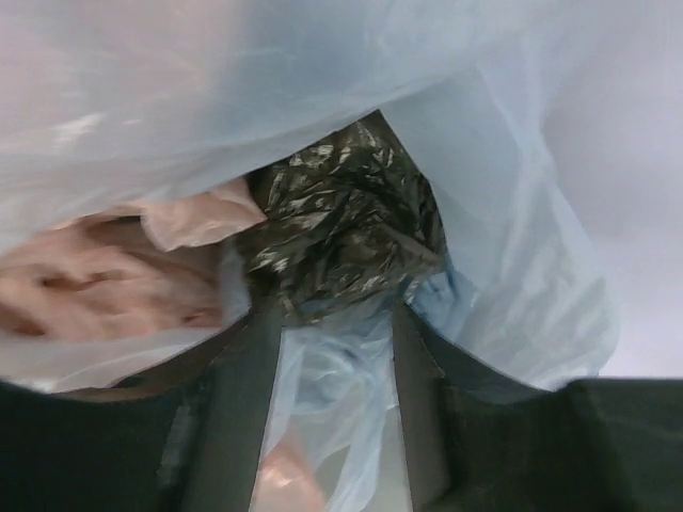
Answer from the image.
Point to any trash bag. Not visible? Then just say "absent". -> 342,229
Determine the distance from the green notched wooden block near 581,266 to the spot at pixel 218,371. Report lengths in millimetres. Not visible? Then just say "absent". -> absent
